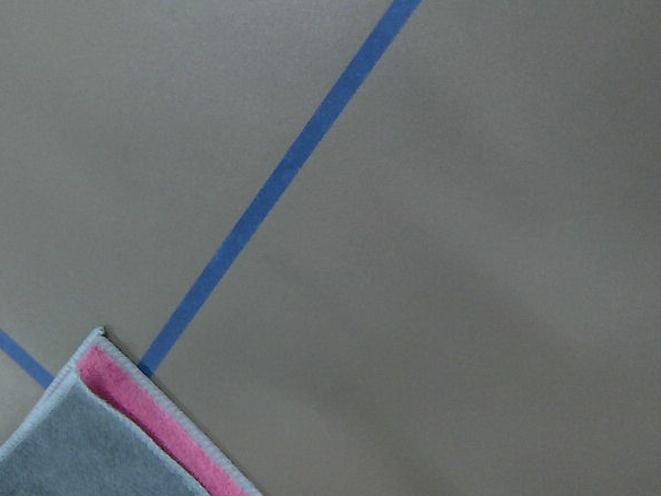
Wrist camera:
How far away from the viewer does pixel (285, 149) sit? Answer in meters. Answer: 0.253 m.
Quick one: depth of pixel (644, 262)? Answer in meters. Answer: Roughly 0.224 m from the viewpoint.
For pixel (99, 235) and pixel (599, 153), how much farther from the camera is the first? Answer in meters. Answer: 0.058 m.
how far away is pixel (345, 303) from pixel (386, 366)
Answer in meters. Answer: roughly 0.037 m
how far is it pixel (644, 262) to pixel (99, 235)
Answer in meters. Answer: Around 0.265 m, point to point.
